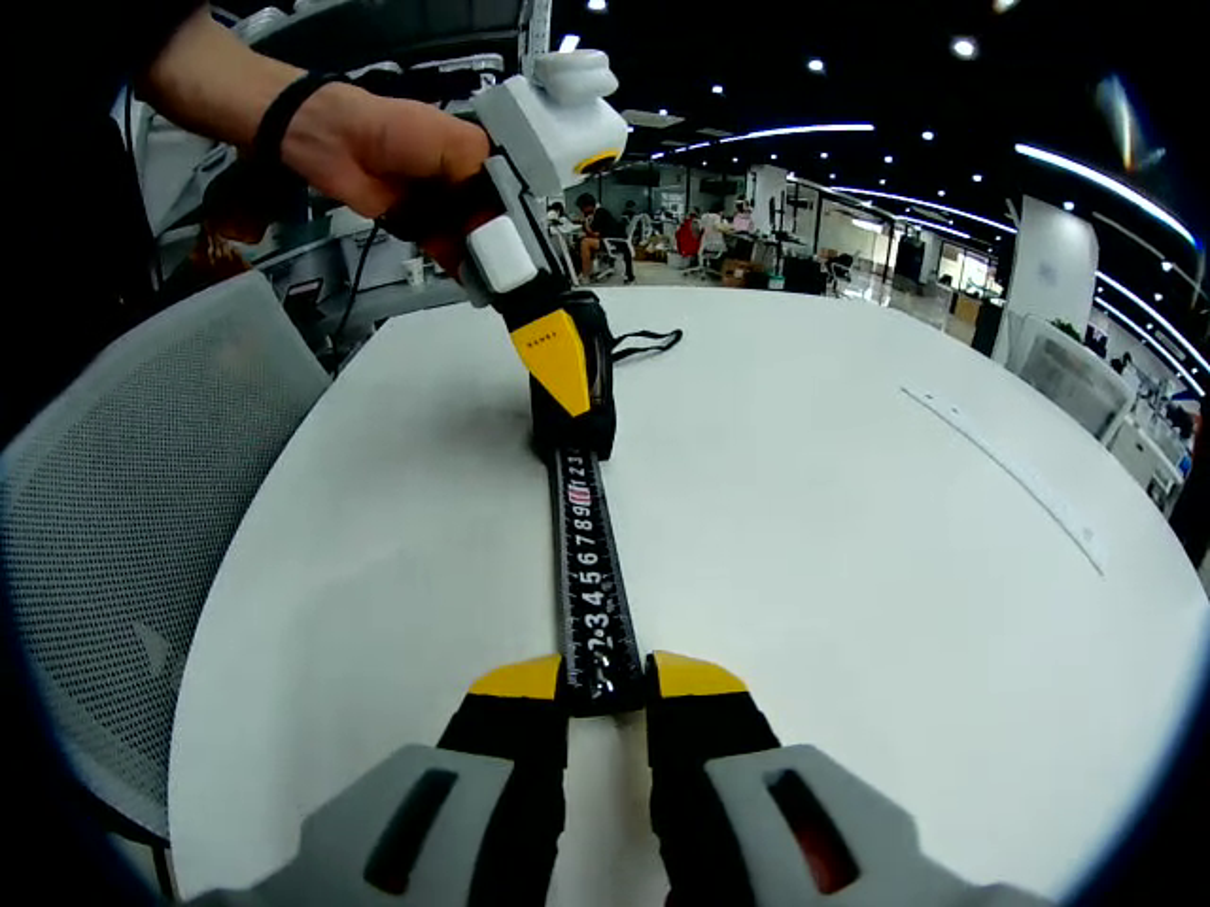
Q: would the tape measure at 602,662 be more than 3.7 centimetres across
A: no
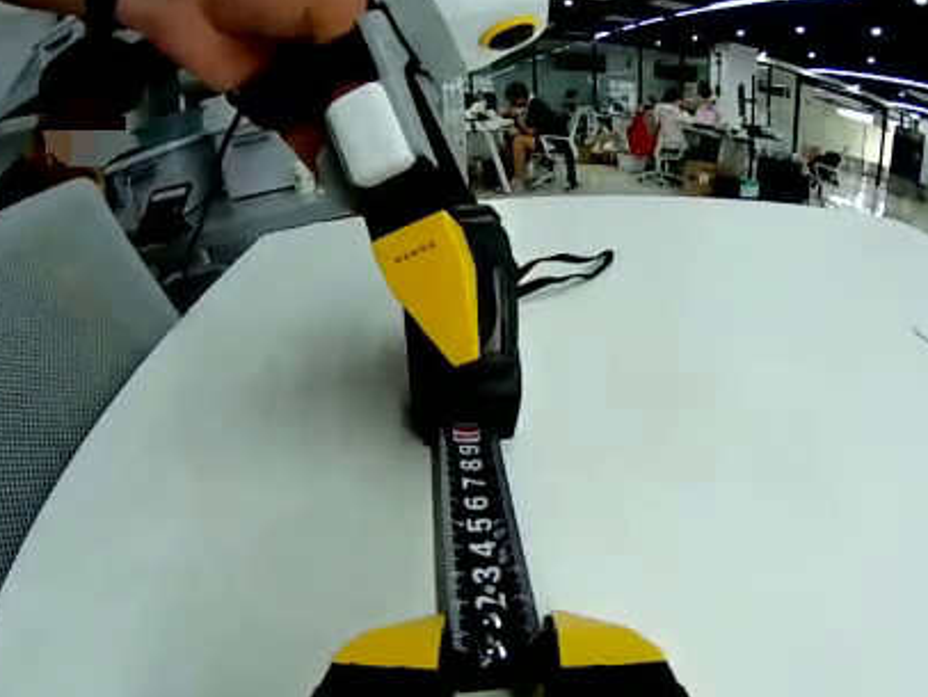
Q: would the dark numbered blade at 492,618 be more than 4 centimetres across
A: no
